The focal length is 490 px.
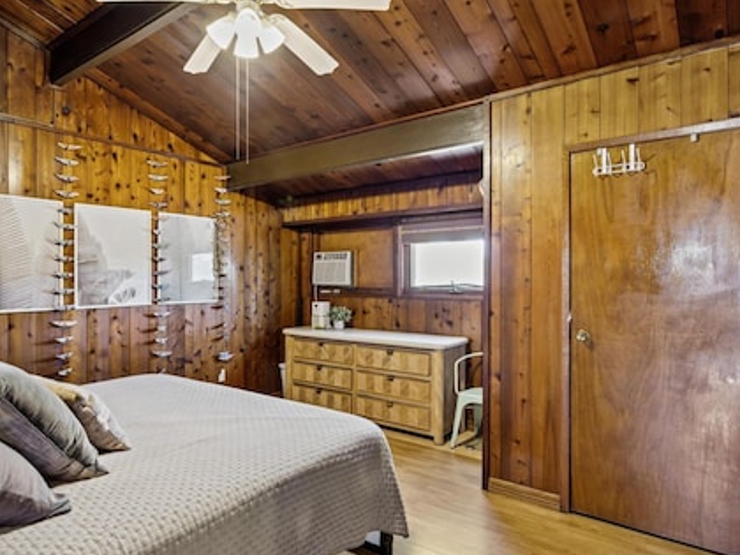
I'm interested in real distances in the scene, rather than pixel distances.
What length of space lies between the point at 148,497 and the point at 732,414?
105 inches

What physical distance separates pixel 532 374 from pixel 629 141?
1.39 meters

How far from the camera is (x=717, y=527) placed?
2.61 meters

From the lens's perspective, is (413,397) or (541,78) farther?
(413,397)

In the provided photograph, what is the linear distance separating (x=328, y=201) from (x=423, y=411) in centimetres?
232

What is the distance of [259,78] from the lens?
11.7 ft

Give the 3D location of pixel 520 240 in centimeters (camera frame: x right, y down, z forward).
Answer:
(90, -23, 318)

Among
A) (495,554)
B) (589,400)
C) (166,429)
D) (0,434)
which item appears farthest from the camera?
(589,400)

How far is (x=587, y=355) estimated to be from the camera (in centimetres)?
294

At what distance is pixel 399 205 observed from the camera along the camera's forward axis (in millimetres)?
4721

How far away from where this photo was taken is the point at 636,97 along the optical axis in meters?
2.83

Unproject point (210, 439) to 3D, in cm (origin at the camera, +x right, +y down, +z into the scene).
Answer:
(-65, 65, 190)

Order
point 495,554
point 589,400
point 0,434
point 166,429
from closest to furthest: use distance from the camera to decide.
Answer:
point 0,434, point 166,429, point 495,554, point 589,400

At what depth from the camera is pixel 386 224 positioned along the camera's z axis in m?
5.11

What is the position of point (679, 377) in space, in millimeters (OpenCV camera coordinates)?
(1542, 513, 2719)

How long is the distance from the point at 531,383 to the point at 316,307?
8.58ft

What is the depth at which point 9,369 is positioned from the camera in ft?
4.54

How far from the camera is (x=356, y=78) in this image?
3.34 metres

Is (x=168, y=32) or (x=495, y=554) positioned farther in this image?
(x=168, y=32)

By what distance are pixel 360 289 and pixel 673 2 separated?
348 centimetres

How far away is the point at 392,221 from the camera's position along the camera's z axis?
199 inches

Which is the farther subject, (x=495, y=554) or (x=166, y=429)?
(x=495, y=554)

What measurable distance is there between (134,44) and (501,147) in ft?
8.50
